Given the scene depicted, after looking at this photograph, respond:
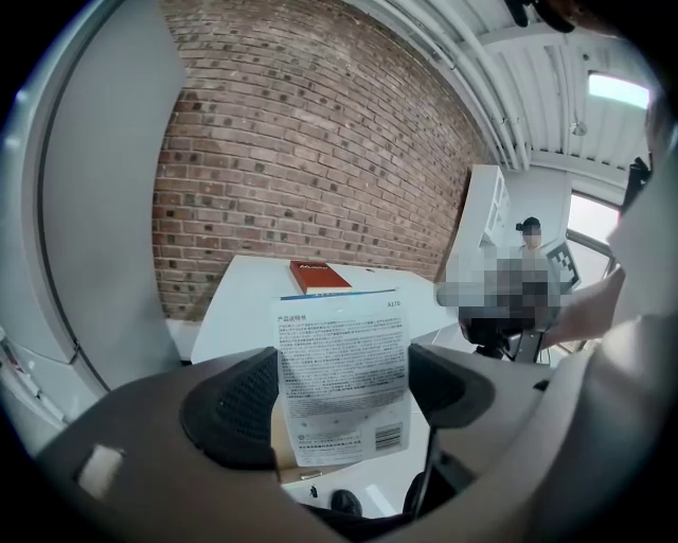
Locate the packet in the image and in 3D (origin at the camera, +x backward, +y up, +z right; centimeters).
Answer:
(341, 377), at (-8.2, -6.2, 0.0)

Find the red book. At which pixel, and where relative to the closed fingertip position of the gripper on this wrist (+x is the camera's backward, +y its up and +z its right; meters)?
(320, 279), offset (-0.457, 0.018, -0.083)

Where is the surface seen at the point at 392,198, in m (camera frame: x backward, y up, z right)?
(-0.958, 0.454, 0.327)

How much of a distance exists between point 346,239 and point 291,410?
88.5 cm

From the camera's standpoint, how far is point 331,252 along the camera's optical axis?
90.6 cm

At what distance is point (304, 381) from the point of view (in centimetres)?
8.0

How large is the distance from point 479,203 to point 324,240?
1.473 metres

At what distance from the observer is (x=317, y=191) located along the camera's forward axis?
0.744 metres

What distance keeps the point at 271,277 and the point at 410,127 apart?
1.229 metres

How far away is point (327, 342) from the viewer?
0.084 metres

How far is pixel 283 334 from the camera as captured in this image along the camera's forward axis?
0.084 meters

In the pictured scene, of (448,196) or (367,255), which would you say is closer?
(367,255)

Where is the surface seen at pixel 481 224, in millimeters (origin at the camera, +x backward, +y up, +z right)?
(-1152, 408, 1262)

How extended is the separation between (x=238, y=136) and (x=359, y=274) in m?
0.881

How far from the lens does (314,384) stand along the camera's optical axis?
0.080 meters

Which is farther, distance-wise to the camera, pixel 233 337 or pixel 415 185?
pixel 415 185

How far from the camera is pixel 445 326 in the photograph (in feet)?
1.684

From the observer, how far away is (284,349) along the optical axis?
82 millimetres

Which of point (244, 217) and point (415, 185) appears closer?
point (244, 217)
